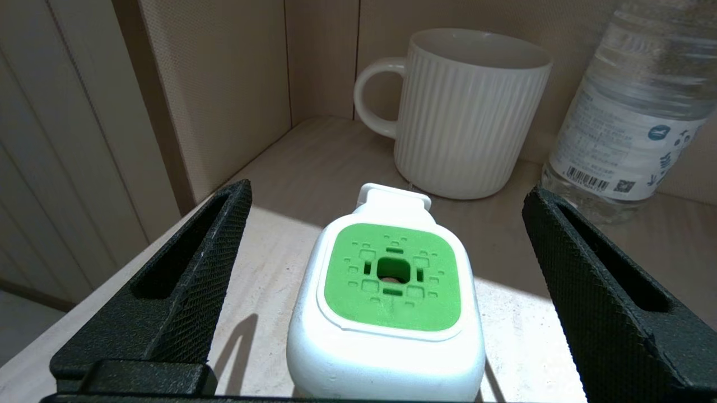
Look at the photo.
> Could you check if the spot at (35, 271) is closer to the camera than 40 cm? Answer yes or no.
no
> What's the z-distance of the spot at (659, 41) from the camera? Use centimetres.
18.3 cm
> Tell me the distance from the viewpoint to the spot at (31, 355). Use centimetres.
14.6 cm
